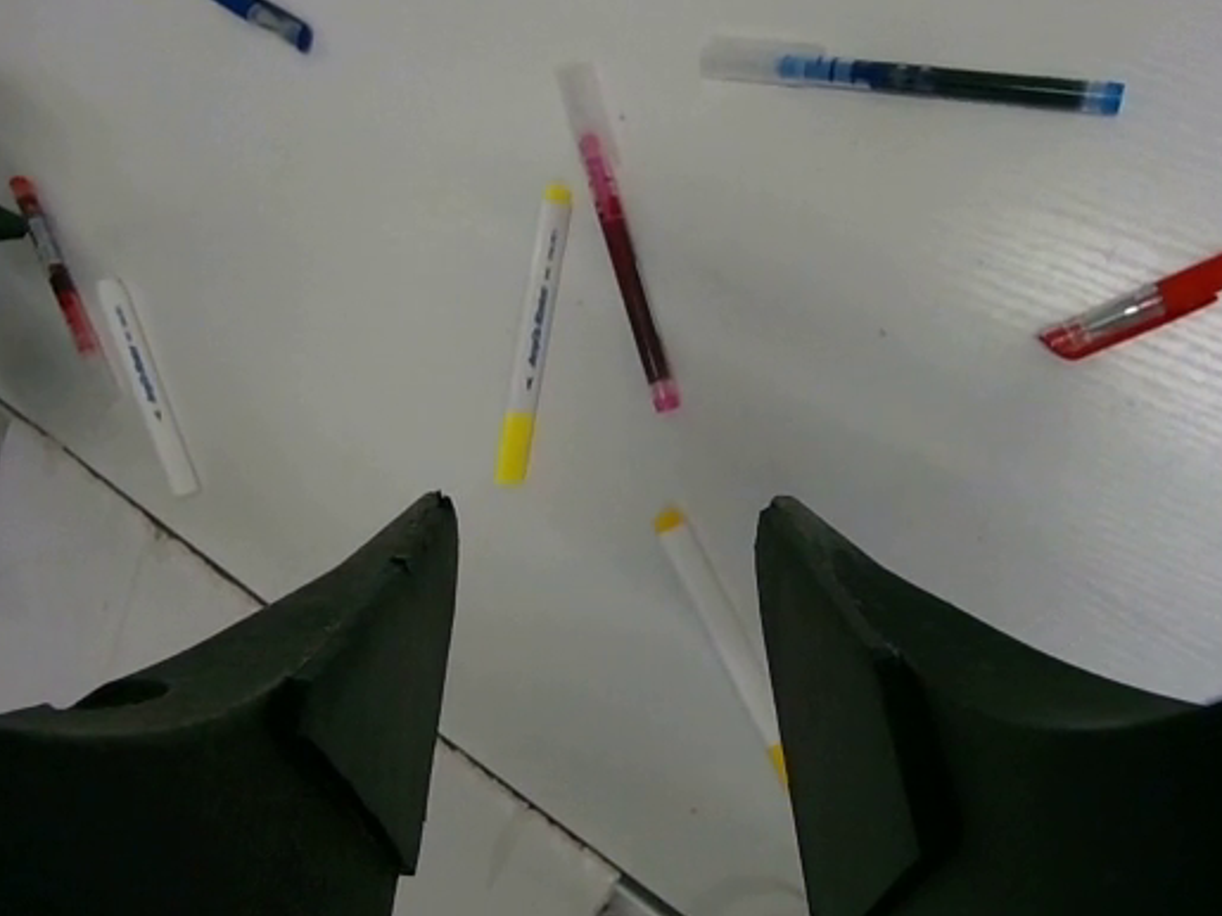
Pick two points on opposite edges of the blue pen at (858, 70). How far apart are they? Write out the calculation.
Physical span ≈ 14.3 cm
Edges: (703, 56), (1123, 96)
Span in pixels = √((1123 − 703)² + (96 − 56)²) = 422 px
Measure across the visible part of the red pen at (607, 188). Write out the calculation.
Physical span ≈ 14.2 cm
Edges: (575, 64), (665, 410)
Span in pixels = √((665 − 575)² + (410 − 64)²) = 358 px
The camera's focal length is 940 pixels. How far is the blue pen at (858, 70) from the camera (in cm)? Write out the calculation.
Distance from the camera = focal length × physical span ÷ span in pixels = 940 × 14.3 ÷ 422 = 31.9 cm
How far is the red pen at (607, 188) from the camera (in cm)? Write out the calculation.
Distance from the camera = focal length × physical span ÷ span in pixels = 940 × 14.2 ÷ 358 = 37.3 cm
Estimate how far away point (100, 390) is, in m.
0.493
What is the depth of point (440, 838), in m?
0.406
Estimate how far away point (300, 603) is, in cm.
9.8
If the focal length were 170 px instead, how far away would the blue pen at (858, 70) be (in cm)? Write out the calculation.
Distance from the camera = focal length × physical span ÷ span in pixels = 170 × 14.3 ÷ 422 = 5.8 cm
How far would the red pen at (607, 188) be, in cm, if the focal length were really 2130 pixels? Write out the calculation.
Distance from the camera = focal length × physical span ÷ span in pixels = 2130 × 14.2 ÷ 358 = 84.5 cm
